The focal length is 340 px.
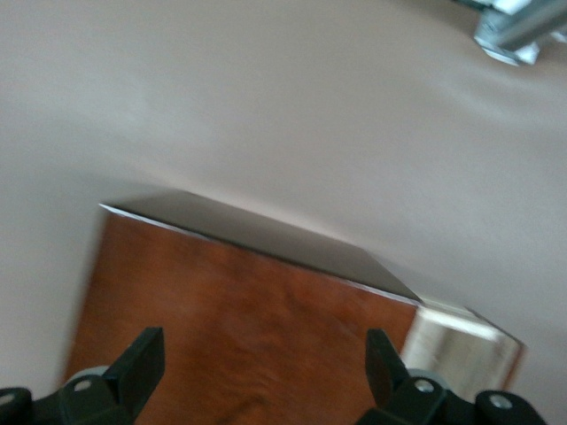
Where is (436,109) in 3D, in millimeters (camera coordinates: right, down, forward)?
(203, -145, 462)

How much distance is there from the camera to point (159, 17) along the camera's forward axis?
439 mm

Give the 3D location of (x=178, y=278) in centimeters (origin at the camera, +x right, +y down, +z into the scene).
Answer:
(-8.2, 4.8, 26.2)

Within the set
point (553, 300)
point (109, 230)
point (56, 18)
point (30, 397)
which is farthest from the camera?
point (553, 300)

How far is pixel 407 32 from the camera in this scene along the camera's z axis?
0.450m

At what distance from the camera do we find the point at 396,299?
0.879 ft

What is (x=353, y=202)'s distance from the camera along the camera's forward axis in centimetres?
47.3

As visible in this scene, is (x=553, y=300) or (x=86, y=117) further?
(x=553, y=300)

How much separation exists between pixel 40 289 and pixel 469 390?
1.800 ft

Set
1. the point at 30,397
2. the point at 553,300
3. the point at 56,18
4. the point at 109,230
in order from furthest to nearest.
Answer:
1. the point at 553,300
2. the point at 56,18
3. the point at 109,230
4. the point at 30,397

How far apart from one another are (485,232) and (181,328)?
1.408 ft

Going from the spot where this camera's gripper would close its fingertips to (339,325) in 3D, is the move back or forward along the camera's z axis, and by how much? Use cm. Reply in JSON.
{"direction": "forward", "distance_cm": 10.5}

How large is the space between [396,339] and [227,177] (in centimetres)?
29.6

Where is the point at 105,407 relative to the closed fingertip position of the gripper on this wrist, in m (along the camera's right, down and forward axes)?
(-0.038, -0.011, -0.074)

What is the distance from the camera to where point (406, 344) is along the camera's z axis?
10.74 inches

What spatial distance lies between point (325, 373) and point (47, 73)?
1.622 feet

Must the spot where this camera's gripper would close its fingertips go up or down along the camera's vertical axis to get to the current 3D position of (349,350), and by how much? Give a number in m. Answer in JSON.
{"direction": "down", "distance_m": 0.044}

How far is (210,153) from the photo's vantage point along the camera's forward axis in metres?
0.460

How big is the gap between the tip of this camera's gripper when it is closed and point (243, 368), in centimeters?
12.5

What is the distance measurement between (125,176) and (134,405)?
1.298 ft

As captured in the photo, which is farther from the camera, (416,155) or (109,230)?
(416,155)

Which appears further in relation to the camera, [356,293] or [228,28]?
[228,28]

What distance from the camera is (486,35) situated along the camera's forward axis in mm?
448

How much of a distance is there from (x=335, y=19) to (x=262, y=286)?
1.214ft

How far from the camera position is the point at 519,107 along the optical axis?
46.4cm

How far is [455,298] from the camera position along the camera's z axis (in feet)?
1.627

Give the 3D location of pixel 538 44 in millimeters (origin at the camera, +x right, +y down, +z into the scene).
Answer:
(314, -214, 425)
